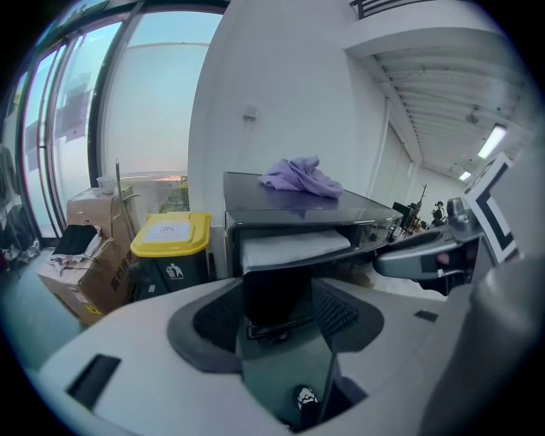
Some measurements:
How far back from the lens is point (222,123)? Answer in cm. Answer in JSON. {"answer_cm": 66.9}
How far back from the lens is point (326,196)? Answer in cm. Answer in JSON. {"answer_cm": 33.6}
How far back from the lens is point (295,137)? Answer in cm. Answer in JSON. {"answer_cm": 91.5}
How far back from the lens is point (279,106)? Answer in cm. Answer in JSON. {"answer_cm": 75.6}
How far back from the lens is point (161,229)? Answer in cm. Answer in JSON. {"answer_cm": 50.4}
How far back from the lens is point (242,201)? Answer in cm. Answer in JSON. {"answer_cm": 15.9}
